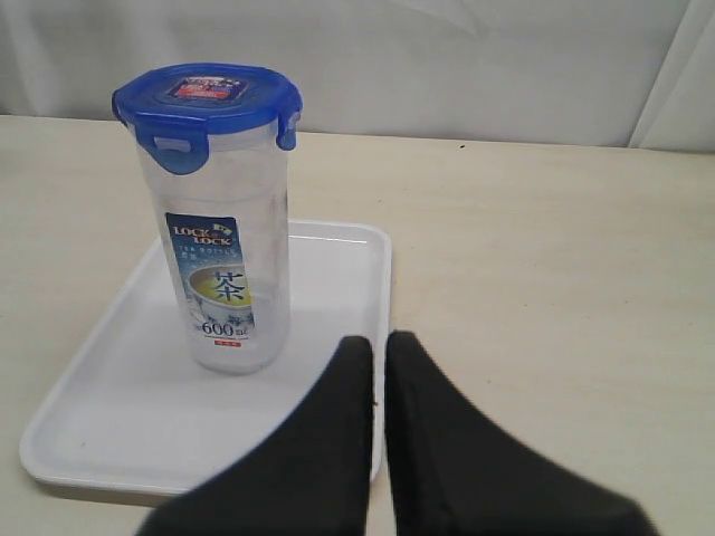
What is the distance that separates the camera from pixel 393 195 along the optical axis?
0.583 meters

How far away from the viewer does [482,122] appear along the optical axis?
70.5 cm

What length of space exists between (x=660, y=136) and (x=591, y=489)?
73.8 cm

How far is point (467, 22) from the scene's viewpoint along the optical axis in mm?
638

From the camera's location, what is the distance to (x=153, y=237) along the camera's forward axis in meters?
0.503

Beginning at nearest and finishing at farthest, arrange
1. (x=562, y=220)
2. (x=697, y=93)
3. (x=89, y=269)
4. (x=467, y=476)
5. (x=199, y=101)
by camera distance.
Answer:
1. (x=467, y=476)
2. (x=199, y=101)
3. (x=89, y=269)
4. (x=562, y=220)
5. (x=697, y=93)

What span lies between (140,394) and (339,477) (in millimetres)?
324

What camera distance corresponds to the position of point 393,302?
0.437 m

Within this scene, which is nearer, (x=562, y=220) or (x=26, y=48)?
(x=562, y=220)

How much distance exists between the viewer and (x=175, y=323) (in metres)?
0.405

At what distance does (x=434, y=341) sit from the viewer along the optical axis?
40.1cm

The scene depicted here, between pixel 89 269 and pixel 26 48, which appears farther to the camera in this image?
pixel 26 48

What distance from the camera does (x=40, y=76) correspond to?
71.4 centimetres

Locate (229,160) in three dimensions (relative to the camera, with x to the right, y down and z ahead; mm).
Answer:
(-61, -42, 265)

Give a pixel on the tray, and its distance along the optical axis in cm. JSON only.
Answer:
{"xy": [113, 414], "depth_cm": 33.8}

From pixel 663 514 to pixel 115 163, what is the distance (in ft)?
1.953

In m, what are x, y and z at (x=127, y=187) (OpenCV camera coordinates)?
(-0.239, -0.062, 0.579)

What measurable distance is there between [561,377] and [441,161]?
342 millimetres
